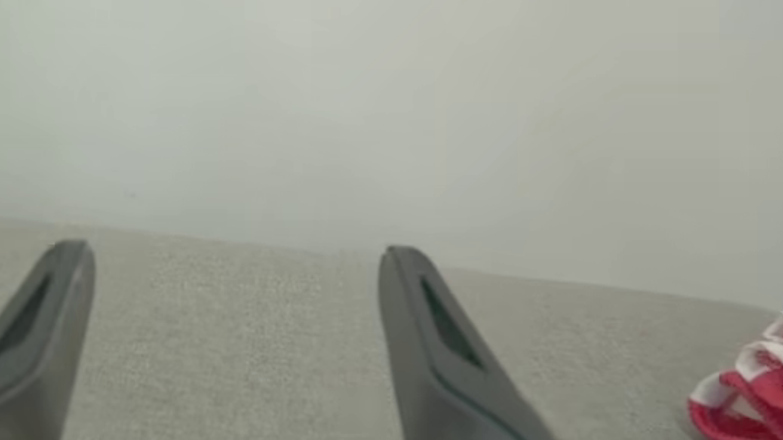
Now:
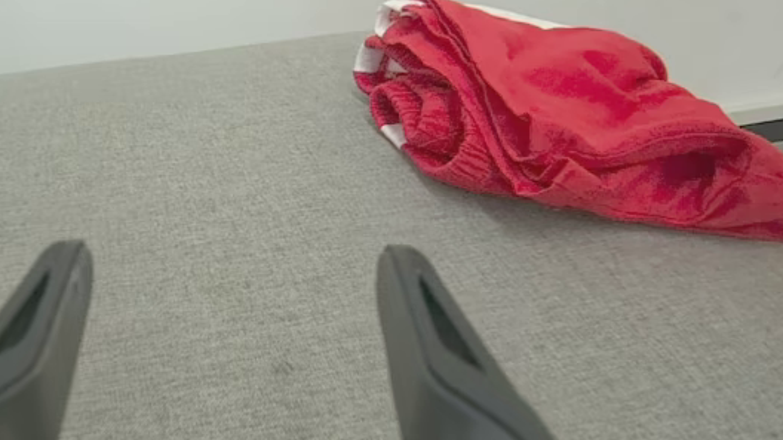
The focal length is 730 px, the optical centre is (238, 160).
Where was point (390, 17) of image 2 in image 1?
[764, 357]
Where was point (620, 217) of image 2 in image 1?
out of view
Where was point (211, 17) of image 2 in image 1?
[444, 194]
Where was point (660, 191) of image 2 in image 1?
out of view
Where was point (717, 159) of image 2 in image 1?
out of view
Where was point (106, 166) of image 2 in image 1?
out of view
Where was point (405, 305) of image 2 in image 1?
on the gripper
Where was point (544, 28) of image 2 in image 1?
out of view
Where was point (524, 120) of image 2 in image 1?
out of view
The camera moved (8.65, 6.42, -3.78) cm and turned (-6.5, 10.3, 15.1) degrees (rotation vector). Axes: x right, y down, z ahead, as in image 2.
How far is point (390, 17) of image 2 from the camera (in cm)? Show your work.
Same point in image 1: (764, 357)
Lens distortion: too large to triangulate
Estimated depth ≈ 35.4 cm
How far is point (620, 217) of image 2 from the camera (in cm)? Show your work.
Same point in image 1: out of view, so can't triangulate
Estimated depth ≈ 27.2 cm
